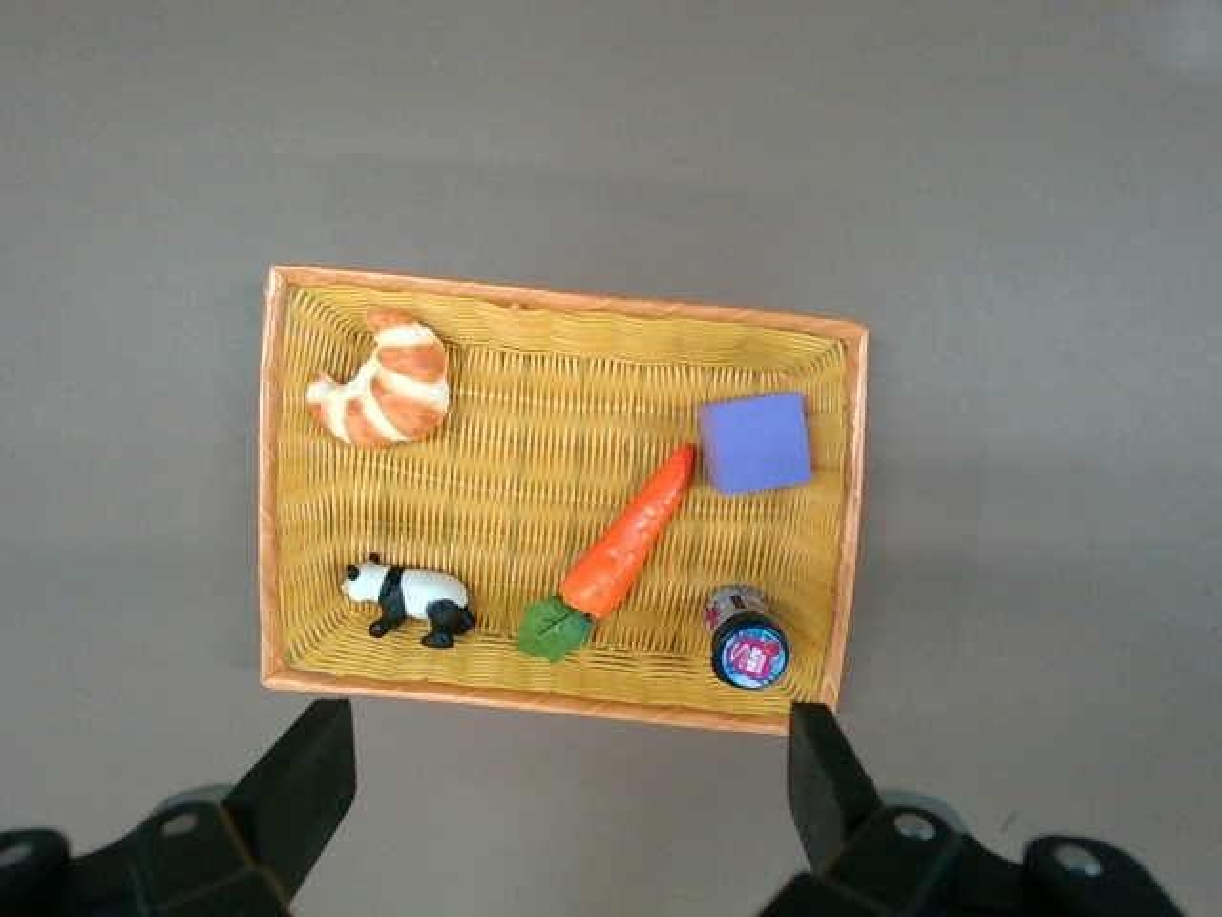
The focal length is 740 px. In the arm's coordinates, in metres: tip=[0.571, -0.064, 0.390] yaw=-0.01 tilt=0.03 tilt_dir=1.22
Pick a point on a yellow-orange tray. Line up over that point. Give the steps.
Yellow-orange tray: at (571, 700)
Where the gripper would land: (599, 519)
Error right in the picture ≈ -0.020 m
Error up in the picture ≈ -0.115 m
Picture right, in the arm's axes = (cos(yaw), sin(yaw)) = (cos(-0.01), sin(-0.01)) = (1.000, -0.010)
Picture up, in the arm's axes = (-sin(yaw), cos(yaw)) = (0.010, 1.000)
Move = error right × picture right + error up × picture up = -0.020 × (1.000, -0.010) + (-0.115) × (0.010, 1.000) = (-0.021, -0.115) m
New position = tip + move = (0.571, -0.064) + (-0.021, -0.115) = (0.550, -0.179) m
Distance to move = √((-0.021)² + (-0.115)²) = 0.117 m
Lined up before the move (within 0.02 m)? 0.117 ≥ 0.02, so no
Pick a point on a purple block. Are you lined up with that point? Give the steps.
Purple block: at (751, 442)
Where the gripper would land: (599, 519)
Error right in the picture ≈ 0.101 m
Error up in the picture ≈ 0.057 m
Picture right, in the arm's axes = (cos(yaw), sin(yaw)) = (cos(-0.01), sin(-0.01)) = (1.000, -0.010)
Picture up, in the arm's axes = (-sin(yaw), cos(yaw)) = (0.010, 1.000)
Move = error right × picture right + error up × picture up = 0.101 × (1.000, -0.010) + 0.057 × (0.010, 1.000) = (0.102, 0.056) m
New position = tip + move = (0.571, -0.064) + (0.102, 0.056) = (0.673, -0.008) m
Distance to move = √(0.102² + 0.056²) = 0.116 m
Lined up (within 0.02 m)? 0.116 ≥ 0.02, so no
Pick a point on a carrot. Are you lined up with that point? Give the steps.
Carrot: at (627, 549)
Where the gripper would land: (599, 519)
Error right in the picture ≈ 0.020 m
Error up in the picture ≈ -0.017 m
Picture right, in the arm's axes = (cos(yaw), sin(yaw)) = (cos(-0.01), sin(-0.01)) = (1.000, -0.010)
Picture up, in the arm's axes = (-sin(yaw), cos(yaw)) = (0.010, 1.000)
Move = error right × picture right + error up × picture up = 0.020 × (1.000, -0.010) + (-0.017) × (0.010, 1.000) = (0.020, -0.017) m
New position = tip + move = (0.571, -0.064) + (0.020, -0.017) = (0.591, -0.081) m
Distance to move = √(0.020² + (-0.017)²) = 0.026 m
Lined up (within 0.02 m)? 0.026 ≥ 0.02, so no
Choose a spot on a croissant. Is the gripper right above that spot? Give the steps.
Croissant: at (386, 381)
Where the gripper would land: (599, 519)
Error right in the picture ≈ -0.139 m
Error up in the picture ≈ 0.102 m
Picture right, in the arm's axes = (cos(yaw), sin(yaw)) = (cos(-0.01), sin(-0.01)) = (1.000, -0.010)
Picture up, in the arm's axes = (-sin(yaw), cos(yaw)) = (0.010, 1.000)
Move = error right × picture right + error up × picture up = -0.139 × (1.000, -0.010) + 0.102 × (0.010, 1.000) = (-0.138, 0.103) m
New position = tip + move = (0.571, -0.064) + (-0.138, 0.103) = (0.433, 0.039) m
Distance to move = √((-0.138)² + 0.103²) = 0.172 m
Lined up (within 0.02 m)? 0.172 ≥ 0.02, so no
